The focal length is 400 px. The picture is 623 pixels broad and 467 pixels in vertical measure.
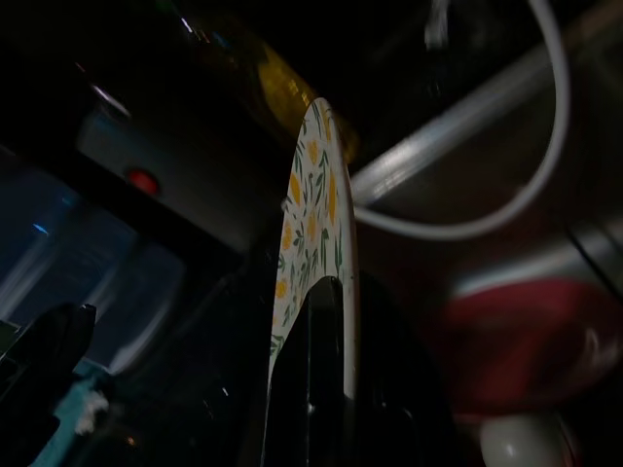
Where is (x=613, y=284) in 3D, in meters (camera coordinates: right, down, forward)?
(0.269, 0.052, 0.349)

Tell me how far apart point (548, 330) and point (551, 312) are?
0.018 meters

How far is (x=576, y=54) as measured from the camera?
306 mm

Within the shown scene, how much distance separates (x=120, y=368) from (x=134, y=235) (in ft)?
0.693

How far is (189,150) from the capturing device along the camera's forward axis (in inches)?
17.86

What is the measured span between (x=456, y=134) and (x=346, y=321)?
33.7 cm

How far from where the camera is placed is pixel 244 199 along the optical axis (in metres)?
0.479

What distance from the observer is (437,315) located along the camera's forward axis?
0.446 m

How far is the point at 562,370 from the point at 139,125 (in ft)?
1.538

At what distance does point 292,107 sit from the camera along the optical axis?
1.471 ft

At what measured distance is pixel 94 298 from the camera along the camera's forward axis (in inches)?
22.61

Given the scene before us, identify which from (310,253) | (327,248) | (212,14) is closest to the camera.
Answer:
(327,248)

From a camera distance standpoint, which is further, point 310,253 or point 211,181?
point 211,181

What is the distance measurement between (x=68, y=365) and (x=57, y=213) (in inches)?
16.24

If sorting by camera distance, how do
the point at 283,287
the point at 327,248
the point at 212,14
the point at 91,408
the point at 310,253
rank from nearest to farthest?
the point at 327,248
the point at 310,253
the point at 283,287
the point at 212,14
the point at 91,408

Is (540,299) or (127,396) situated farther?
(127,396)

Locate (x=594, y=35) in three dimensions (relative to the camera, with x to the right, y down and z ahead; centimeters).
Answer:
(21.4, -14.4, 29.9)

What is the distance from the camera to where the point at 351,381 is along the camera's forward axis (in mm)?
65

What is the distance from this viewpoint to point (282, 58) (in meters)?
0.436

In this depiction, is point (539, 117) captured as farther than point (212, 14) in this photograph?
No

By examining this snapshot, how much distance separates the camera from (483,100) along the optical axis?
0.348 metres

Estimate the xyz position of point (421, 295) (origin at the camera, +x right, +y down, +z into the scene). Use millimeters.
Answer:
(127, 80, 456)
